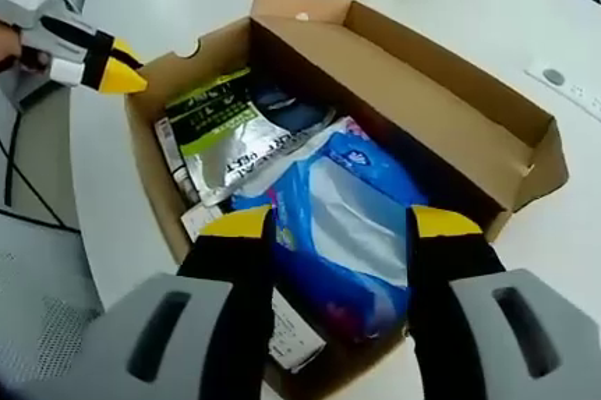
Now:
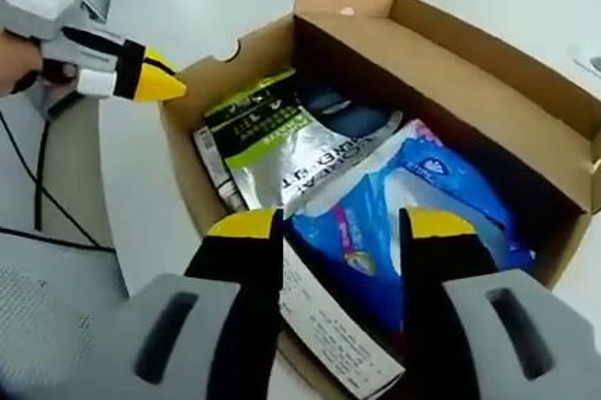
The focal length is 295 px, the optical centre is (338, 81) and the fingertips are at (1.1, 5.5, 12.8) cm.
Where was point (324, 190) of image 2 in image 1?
[260, 175]
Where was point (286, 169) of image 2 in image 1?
[231, 156]
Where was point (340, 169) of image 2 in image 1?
[277, 157]
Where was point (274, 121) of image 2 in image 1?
[225, 115]
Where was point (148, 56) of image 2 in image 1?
[116, 47]
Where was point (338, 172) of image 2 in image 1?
[274, 159]
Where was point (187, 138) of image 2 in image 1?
[148, 128]
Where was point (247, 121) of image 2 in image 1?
[202, 114]
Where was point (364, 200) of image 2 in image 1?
[292, 183]
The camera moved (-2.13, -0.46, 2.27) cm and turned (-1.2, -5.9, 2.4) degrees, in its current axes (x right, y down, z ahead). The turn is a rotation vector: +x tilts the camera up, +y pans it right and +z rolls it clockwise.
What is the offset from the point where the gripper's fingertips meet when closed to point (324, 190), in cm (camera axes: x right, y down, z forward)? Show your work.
Match in image 1: (260, 175)
Lens distortion: too large to triangulate
Depth ≈ 16.4 cm
Right of the camera ≈ -0.9 cm
Down from the camera ≈ 6.4 cm
From the fingertips = (right, down, depth) - fingertips = (-0.9, 6.4, 16.4) - (1.1, 5.5, 12.8) = (-2.0, 0.9, 3.6) cm
If I closed now, would that point be between the fingertips? no
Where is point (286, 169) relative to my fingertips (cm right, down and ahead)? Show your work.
Match in image 1: (231, 156)
Lens distortion: too large to triangulate
Depth ≈ 18.9 cm
Right of the camera ≈ -3.5 cm
Down from the camera ≈ 5.9 cm
From the fingertips = (right, down, depth) - fingertips = (-3.5, 5.9, 18.9) - (1.1, 5.5, 12.8) = (-4.6, 0.4, 6.1) cm
If I closed now, would that point be between the fingertips? no
